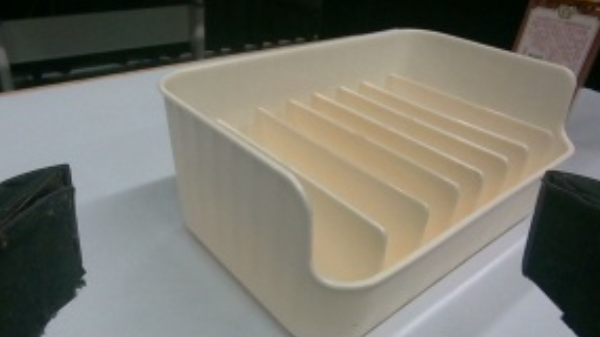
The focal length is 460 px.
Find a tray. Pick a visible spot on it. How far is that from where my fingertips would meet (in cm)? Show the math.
Where the fingertips would meet: at (298, 199), depth ≈ 11.4 cm
Tray: at (369, 146), depth ≈ 25.0 cm
Ahead = object depth − fingertip depth = 25.0 − 11.4 = 13.6 cm
Right of the fingertips ≈ 5.1 cm
Down from the fingertips ≈ -2.0 cm
Total distance = √(ahead² + right² + down²) = √(13.6² + 5.1² + (-2.0)²) = 14.7 cm
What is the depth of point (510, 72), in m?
0.304
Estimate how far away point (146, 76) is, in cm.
49.7
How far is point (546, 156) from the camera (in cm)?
28.0
